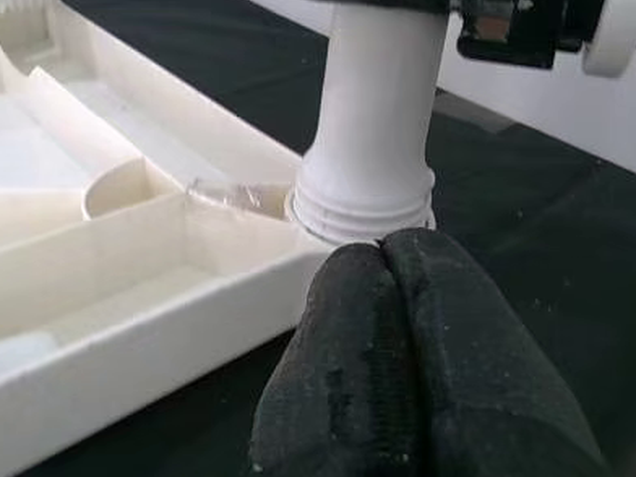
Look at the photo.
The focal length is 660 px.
**Of point x=495, y=91 and point x=357, y=265, which lies nearer to the camera?
(1) point x=357, y=265
(2) point x=495, y=91**
1

**How far from the camera would you say point x=86, y=120 is?
(1) 69.5 centimetres
(2) 31.9 centimetres**
2

**Depth-wise, point x=77, y=437 or point x=156, y=36: which comes first?
(1) point x=77, y=437
(2) point x=156, y=36**
1

**How much distance separates the camera from point x=12, y=75?
(1) 20.0 centimetres
(2) 37.1 centimetres**
2

**Checking: how far is point x=411, y=52 from my camera right now?
(1) 11.5 centimetres
(2) 20.2 centimetres
(3) 35.4 centimetres
(4) 62.2 centimetres**
2

**how far point x=495, y=91 from point x=411, y=52
(1) 41.9 centimetres
(2) 27.3 centimetres
(3) 17.9 centimetres**
2

